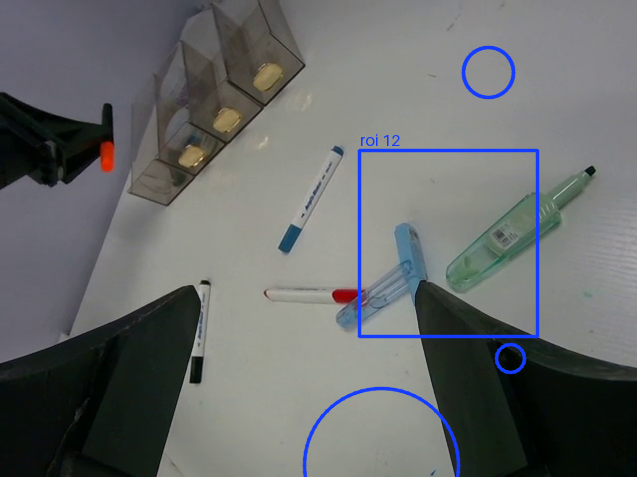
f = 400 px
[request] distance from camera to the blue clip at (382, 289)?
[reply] approximately 30.8 cm
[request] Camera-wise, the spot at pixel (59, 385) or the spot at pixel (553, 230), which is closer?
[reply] the spot at pixel (59, 385)
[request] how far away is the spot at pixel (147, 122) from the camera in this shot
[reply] approximately 65.0 cm
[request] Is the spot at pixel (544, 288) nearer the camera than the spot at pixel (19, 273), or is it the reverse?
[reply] the spot at pixel (544, 288)
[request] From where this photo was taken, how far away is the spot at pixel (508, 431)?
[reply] approximately 7.7 cm
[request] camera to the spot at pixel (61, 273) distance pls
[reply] approximately 73.9 cm
